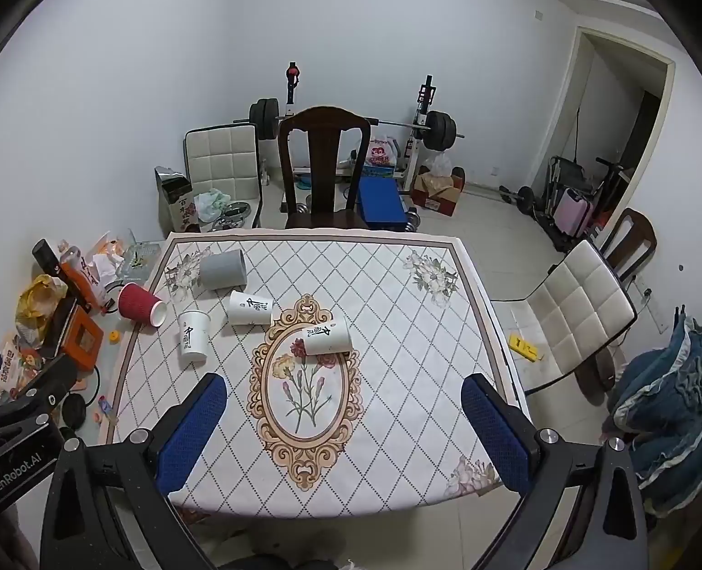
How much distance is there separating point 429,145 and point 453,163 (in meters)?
0.574

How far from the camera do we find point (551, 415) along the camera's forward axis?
1.087m

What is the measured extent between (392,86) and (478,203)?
1305 mm

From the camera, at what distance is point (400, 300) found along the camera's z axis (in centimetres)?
62.6

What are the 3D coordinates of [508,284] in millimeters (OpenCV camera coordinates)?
(1065, -13, 1700)

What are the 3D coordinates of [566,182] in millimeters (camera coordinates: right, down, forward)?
(2130, -1035, 2037)

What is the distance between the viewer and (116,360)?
0.439m

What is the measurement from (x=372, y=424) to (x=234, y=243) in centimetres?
55.5

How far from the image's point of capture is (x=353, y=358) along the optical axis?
521mm

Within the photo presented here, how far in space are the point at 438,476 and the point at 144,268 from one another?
82.6 cm

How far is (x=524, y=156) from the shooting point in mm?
2202

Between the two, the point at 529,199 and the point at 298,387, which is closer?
the point at 298,387

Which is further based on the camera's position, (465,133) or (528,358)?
(465,133)

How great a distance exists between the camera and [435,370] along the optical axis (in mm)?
520

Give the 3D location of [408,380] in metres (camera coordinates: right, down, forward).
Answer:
(0.108, 0.179, 0.501)

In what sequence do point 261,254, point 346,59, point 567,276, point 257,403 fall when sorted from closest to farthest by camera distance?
point 257,403 → point 261,254 → point 567,276 → point 346,59

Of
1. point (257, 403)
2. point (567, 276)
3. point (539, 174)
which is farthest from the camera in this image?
point (539, 174)

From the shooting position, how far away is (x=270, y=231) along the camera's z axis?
0.735 meters

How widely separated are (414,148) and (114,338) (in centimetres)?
215.7

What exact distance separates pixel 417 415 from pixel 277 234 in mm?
556

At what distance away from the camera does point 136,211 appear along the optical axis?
31.60 inches

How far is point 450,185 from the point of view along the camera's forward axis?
6.510 feet
